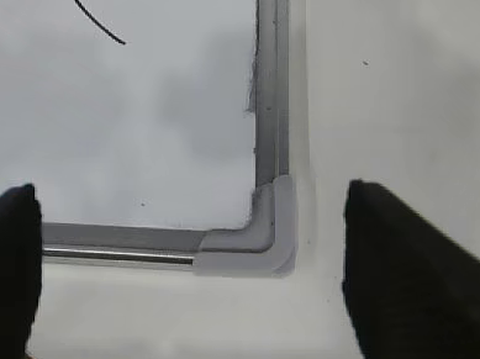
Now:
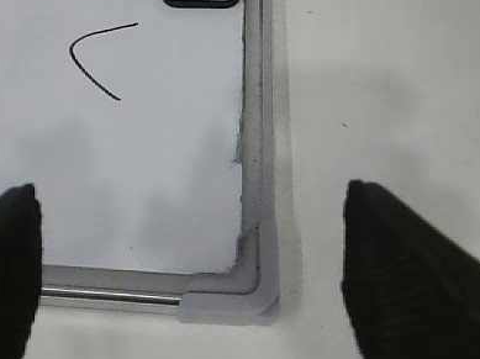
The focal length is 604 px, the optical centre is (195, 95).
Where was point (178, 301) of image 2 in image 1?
[191, 260]
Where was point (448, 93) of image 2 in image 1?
[478, 23]
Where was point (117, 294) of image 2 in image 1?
[131, 253]
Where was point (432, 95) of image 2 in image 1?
[460, 26]
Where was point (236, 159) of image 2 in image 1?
[249, 108]
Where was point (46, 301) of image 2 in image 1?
[60, 260]
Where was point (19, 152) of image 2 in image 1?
[22, 104]
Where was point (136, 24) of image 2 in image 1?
out of view
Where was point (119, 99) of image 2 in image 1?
[123, 42]
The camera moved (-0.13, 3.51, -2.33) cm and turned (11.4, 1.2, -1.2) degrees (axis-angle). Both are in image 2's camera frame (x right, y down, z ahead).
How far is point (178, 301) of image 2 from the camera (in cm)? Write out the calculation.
Match in image 1: (191, 260)
Lens distortion: small
Corrected for the turn = (191, 260) rotated by (-11.4, -1.2, 1.2) degrees = (172, 398)
Disparity in y = 398 − 301 = 97 px
Pixels from centre = 398 − 95 = 303 px
Depth = (focal length × move down − pixels from centre × move ahead) ÷ disparity = (604 × 3.51 − 303 × (-2.33)) ÷ 97 = (2120.04 − (-705.99)) ÷ 97 = 2826.03 ÷ 97 = 29.1 cm
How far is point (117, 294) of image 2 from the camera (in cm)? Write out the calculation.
Match in image 1: (131, 253)
Lens distortion: small
Corrected for the turn = (131, 253) rotated by (-11.4, -1.2, 1.2) degrees = (108, 389)
Disparity in y = 389 − 294 = 95 px
Pixels from centre = 389 − 95 = 294 px
Depth = (focal length × move down − pixels from centre × move ahead) ÷ disparity = (604 × 3.51 − 294 × (-2.33)) ÷ 95 = (2120.04 − (-685.02)) ÷ 95 = 2805.06 ÷ 95 = 29.5 cm
